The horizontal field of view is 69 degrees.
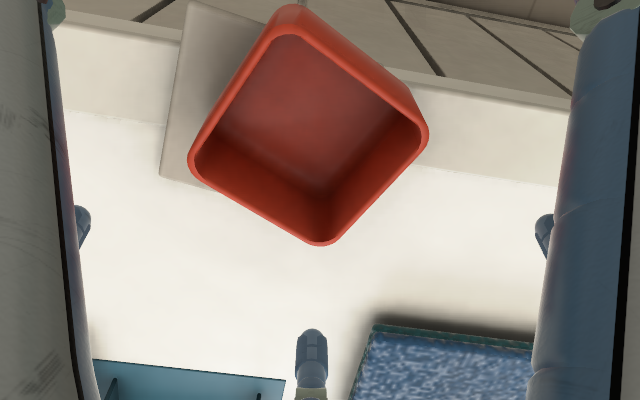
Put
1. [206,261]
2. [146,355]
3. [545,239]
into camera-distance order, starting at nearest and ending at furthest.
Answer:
[545,239] → [206,261] → [146,355]

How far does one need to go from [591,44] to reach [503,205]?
19.2cm

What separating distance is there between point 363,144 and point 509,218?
0.095 meters

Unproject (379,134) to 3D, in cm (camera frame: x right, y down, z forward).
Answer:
(2.6, -2.9, 20.9)

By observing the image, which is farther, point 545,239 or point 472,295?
point 472,295

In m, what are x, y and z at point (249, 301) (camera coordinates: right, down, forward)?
(-0.042, 0.061, 0.280)

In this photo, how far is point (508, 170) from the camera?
23.1cm

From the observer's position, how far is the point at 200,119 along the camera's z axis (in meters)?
0.211

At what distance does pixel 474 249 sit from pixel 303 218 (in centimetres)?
11.0

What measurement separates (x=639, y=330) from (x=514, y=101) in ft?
0.635

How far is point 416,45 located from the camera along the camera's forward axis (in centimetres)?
60.9

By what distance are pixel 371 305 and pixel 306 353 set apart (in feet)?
0.267

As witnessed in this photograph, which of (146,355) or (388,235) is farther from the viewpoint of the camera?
(146,355)

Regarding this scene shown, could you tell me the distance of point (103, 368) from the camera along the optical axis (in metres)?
0.311

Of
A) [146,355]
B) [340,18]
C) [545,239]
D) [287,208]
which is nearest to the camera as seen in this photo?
[545,239]

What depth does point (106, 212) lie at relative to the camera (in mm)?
246

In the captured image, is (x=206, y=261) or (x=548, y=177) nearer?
(x=548, y=177)

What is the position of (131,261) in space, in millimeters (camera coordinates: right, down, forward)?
(-106, 35, 264)

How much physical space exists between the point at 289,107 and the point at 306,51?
1.00 inches

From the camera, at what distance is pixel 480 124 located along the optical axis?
21.8 cm

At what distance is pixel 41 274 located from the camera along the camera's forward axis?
1.75 inches

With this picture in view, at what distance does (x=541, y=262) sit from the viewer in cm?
26.5

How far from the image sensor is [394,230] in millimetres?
253
